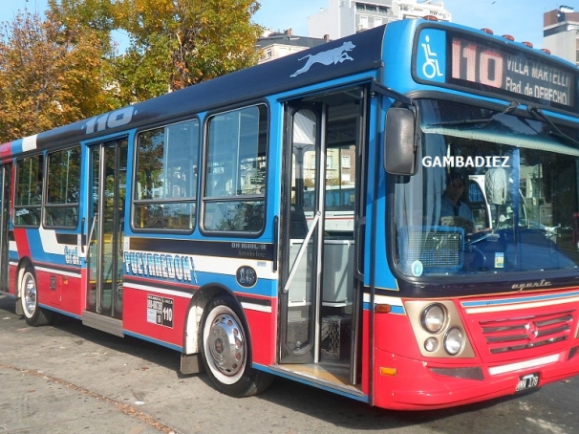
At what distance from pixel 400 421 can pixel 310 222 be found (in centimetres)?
185

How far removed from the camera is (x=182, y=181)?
7373mm

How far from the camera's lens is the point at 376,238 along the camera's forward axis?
5.02m

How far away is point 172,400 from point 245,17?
16.5 m

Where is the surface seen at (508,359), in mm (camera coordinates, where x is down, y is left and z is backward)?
(1070, -1643, -5161)

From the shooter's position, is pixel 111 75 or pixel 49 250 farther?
pixel 111 75

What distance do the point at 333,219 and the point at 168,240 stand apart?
2.13 metres

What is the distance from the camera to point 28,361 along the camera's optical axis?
8.31 m

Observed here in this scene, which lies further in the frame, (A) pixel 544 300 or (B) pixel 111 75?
(B) pixel 111 75

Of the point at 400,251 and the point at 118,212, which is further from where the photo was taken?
the point at 118,212

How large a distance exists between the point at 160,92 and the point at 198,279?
44.2ft

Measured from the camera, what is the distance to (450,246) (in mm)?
5048

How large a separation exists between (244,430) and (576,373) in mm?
2805

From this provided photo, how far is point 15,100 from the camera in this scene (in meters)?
17.3

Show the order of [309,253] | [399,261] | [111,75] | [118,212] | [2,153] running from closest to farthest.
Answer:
[399,261] → [309,253] → [118,212] → [2,153] → [111,75]

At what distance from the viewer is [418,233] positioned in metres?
4.95

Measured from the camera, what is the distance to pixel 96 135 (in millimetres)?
9182

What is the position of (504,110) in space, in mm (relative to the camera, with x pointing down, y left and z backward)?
(-826, -1671, -5386)

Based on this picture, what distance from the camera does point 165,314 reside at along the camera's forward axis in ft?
24.5

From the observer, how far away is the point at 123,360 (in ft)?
27.6

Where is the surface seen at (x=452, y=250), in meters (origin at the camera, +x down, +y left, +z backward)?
(0.25, -1.19, -5.05)

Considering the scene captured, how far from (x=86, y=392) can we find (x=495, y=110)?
15.3 feet

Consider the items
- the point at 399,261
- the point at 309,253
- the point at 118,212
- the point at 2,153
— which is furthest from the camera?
the point at 2,153
